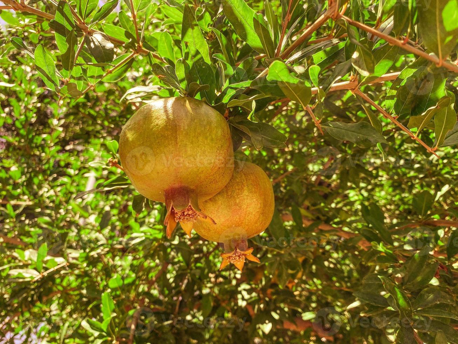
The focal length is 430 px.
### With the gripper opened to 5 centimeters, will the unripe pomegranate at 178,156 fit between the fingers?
no

